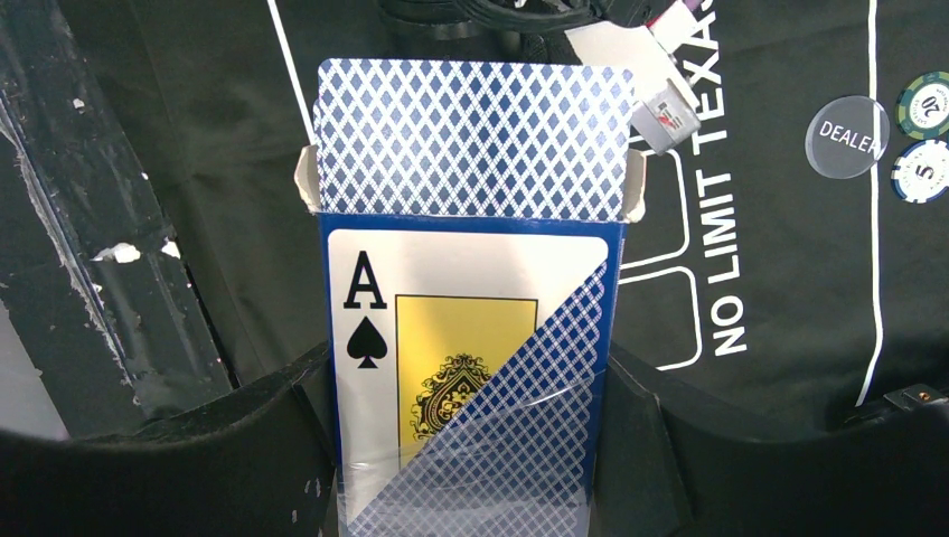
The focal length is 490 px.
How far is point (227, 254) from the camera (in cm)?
30.6
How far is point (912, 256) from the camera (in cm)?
32.6
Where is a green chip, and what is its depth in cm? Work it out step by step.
Pixel: (923, 97)
Opposite edges: (922, 75), (922, 139)
Apparent span = 139 - 75 = 64 px
Actual span ≈ 3.9 cm
Distance = focal length * actual span / apparent span = 490 * 3.9 / 64 = 29.9 cm
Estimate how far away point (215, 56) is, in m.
0.278
